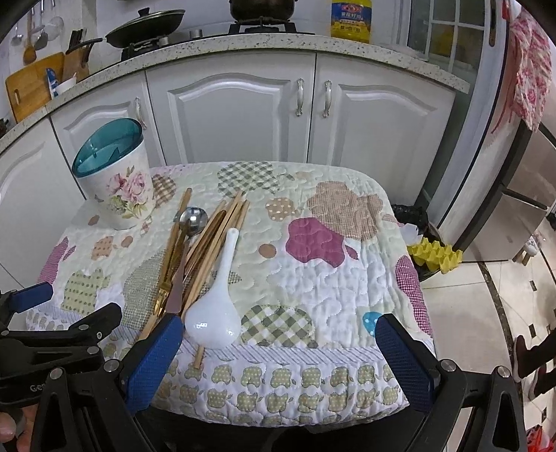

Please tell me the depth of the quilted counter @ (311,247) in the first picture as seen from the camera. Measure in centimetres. 28.2
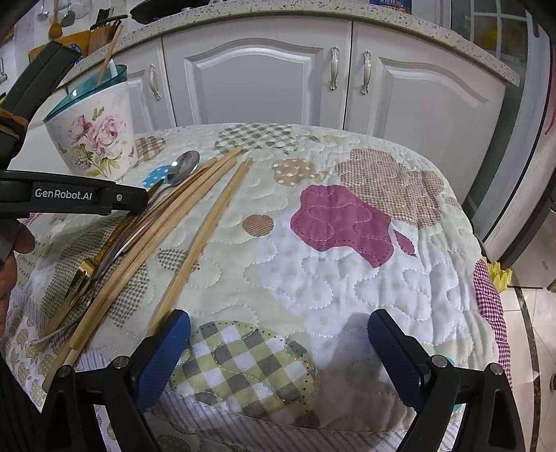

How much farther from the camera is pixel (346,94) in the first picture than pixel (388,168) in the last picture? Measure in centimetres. 30.7
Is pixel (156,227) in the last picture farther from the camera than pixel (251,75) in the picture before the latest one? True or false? false
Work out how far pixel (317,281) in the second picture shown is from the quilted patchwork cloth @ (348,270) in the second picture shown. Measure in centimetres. 2.1
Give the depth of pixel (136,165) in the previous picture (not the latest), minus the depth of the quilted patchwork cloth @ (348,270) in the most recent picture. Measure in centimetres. 13.2
